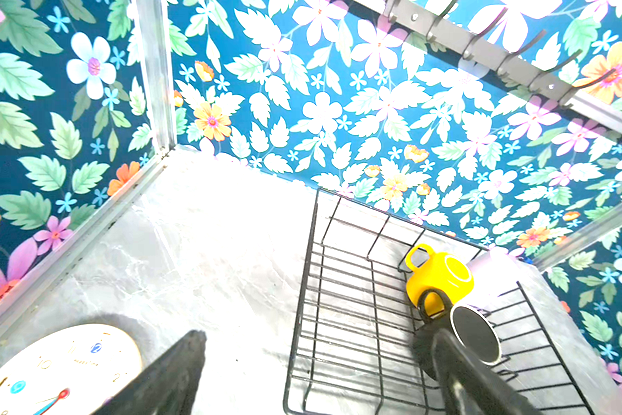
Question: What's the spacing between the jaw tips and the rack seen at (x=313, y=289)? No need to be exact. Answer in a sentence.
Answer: The gap is 35 cm.

